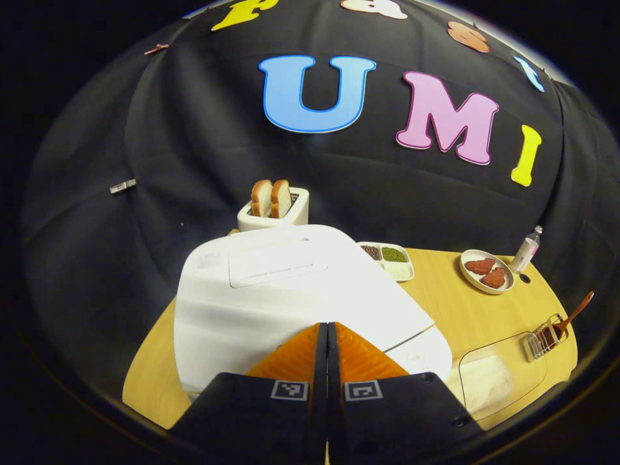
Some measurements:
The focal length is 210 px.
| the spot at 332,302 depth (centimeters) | 18.0 |
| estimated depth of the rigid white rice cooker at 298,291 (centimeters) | 19.3 |
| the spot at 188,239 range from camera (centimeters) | 71.3 |
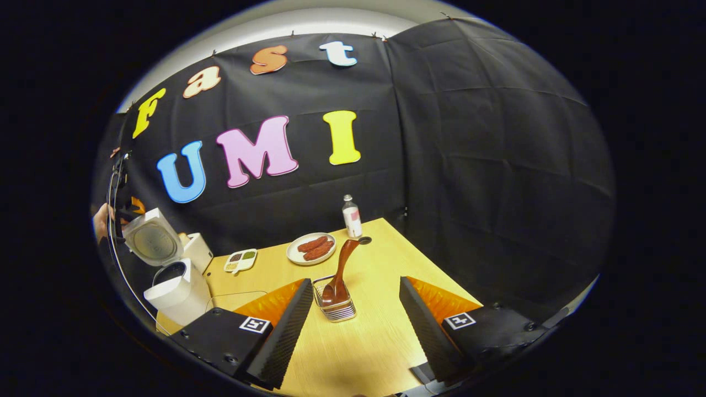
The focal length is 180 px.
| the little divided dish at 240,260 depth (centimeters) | 60.1 |
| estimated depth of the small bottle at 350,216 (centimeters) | 65.9 |
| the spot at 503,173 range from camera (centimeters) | 51.7 |
